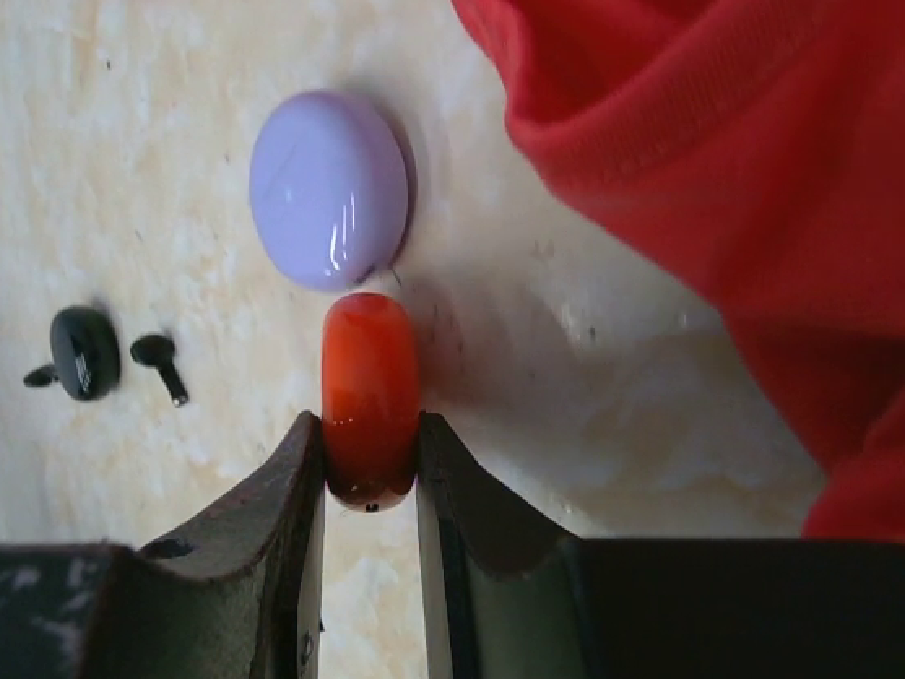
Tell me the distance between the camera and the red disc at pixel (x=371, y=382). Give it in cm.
approximately 12.7 cm

